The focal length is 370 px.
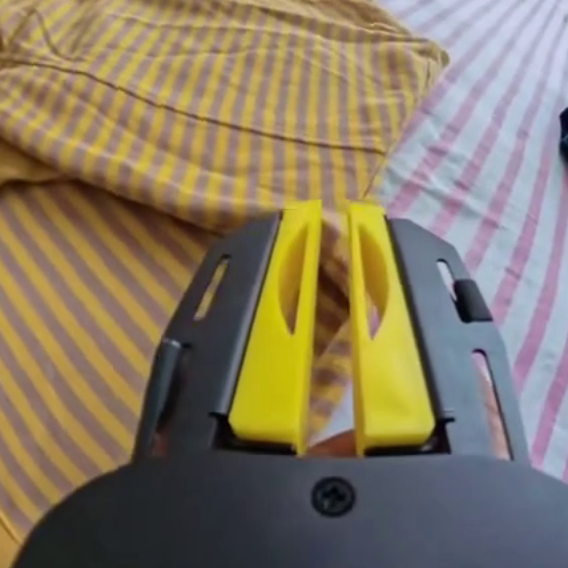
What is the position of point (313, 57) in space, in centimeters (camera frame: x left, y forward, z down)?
(-2.6, 34.4, -23.6)

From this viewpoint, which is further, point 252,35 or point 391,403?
point 252,35

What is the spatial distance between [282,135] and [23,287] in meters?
0.24

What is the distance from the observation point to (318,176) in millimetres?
292

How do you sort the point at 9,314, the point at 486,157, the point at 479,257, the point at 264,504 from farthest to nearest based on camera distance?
the point at 486,157
the point at 479,257
the point at 9,314
the point at 264,504

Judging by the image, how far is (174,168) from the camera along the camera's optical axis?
274 millimetres

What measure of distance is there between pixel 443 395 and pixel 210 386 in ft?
0.14

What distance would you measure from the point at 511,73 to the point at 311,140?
0.40 metres

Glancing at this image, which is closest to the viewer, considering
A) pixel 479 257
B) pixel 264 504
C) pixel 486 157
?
pixel 264 504

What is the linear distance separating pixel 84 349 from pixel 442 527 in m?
0.24

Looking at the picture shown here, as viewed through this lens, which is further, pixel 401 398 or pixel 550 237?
pixel 550 237

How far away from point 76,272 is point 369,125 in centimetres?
27.1

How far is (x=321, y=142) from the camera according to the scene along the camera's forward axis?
0.997ft

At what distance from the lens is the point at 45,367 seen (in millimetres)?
220

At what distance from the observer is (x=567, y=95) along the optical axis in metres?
0.46

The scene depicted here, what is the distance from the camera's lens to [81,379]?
223 mm

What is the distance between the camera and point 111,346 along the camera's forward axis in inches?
9.21

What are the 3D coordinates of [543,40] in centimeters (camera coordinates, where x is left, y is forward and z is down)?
(-52.2, 52.2, -47.6)

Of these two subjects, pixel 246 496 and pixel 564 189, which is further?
pixel 564 189

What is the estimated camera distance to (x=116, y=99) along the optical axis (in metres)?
0.28

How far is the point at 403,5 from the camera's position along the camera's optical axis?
0.46m

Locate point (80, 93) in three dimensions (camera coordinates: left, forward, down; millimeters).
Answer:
(180, 267, -151)

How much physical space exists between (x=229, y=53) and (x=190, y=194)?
7.34 inches
